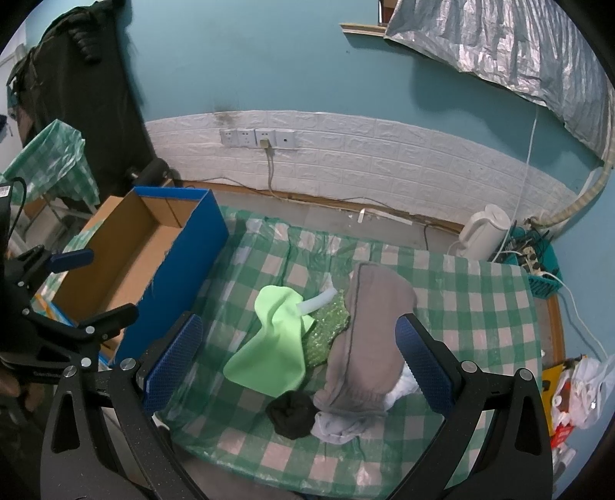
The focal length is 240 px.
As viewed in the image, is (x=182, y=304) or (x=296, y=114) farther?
(x=296, y=114)

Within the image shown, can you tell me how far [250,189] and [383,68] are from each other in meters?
0.79

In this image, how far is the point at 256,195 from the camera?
1089mm

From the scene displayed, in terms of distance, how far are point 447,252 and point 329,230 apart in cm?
50.3

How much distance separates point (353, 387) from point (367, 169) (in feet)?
2.57

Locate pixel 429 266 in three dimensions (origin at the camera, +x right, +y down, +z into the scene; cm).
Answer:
(22.9, 3.0, 36.7)

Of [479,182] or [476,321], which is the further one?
[479,182]

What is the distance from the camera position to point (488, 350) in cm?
27.0

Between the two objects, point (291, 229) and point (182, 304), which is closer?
point (182, 304)

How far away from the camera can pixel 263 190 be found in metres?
1.08

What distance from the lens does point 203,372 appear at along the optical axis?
276 mm

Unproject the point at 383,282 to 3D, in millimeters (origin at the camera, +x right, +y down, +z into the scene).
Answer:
(115, 45, 301)

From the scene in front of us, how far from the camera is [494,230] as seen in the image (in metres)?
0.59

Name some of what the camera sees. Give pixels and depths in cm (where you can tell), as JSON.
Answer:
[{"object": "black sock", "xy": [292, 413], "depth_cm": 20.9}, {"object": "power strip", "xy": [534, 265]}, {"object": "bag", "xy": [576, 388]}, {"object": "light green cloth", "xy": [277, 338], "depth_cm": 30.9}, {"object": "green checked table", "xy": [480, 292], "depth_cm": 33.1}, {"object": "empty cardboard box", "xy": [127, 254], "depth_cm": 42.0}]

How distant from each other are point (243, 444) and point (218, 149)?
1058 millimetres

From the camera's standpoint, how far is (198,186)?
115.7 centimetres

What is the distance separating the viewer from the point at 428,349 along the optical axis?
7.4cm

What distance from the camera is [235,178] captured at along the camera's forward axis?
1074 mm
